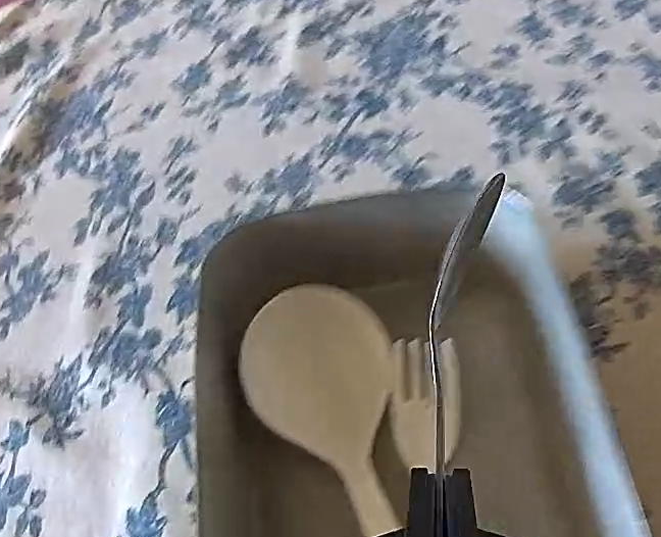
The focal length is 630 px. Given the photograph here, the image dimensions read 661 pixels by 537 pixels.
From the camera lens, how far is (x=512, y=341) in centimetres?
24.4

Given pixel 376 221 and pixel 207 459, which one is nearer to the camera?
pixel 207 459

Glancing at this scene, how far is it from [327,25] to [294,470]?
327 millimetres

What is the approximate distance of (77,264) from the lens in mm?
321

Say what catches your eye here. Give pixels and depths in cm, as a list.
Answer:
- grey tray (237,291): 23.6 cm

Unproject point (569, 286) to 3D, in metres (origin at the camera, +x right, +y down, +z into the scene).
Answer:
(0.104, 0.007, 0.260)

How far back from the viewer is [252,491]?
21.9 cm

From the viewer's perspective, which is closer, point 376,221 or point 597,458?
point 597,458

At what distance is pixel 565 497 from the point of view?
20.0cm

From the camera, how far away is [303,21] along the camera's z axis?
44.4 cm

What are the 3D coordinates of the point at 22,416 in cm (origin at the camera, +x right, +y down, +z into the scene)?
(-14.6, 6.4, 26.3)

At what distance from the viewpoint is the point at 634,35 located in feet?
1.267

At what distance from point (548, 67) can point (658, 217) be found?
0.139 m

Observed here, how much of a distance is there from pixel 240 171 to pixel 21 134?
19.4 centimetres

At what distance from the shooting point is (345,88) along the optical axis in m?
0.374

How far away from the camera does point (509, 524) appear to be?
0.653 feet

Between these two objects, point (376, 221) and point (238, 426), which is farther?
point (376, 221)

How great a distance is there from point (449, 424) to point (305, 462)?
5.6cm
